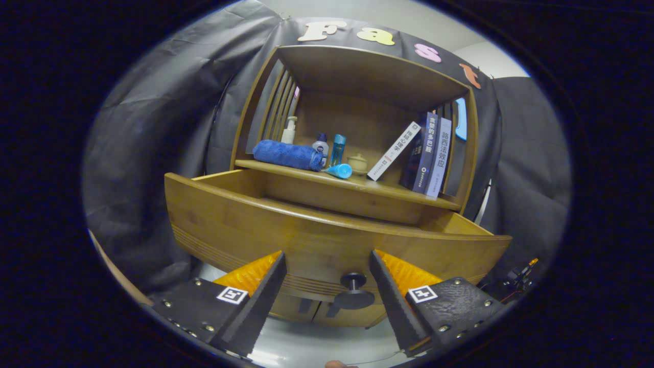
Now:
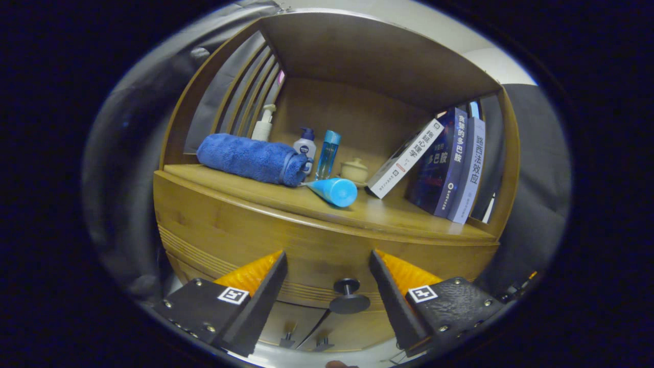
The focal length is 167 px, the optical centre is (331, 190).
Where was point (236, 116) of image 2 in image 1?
[271, 127]
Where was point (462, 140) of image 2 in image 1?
[432, 136]
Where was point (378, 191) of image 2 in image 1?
[373, 176]
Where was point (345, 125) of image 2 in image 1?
[350, 127]
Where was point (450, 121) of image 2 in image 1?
[424, 123]
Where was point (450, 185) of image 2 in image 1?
[423, 169]
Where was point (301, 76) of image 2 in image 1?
[312, 90]
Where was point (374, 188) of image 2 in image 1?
[370, 173]
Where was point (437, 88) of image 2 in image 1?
[418, 95]
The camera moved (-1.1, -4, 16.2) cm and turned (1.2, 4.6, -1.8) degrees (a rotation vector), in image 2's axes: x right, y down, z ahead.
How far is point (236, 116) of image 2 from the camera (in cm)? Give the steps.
Match in image 1: (271, 127)
Lens distortion: too large to triangulate
Depth by eye ≈ 27.6 cm
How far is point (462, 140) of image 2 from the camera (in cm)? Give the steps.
Match in image 1: (432, 136)
Lens distortion: too large to triangulate
Depth by eye ≈ 24.9 cm
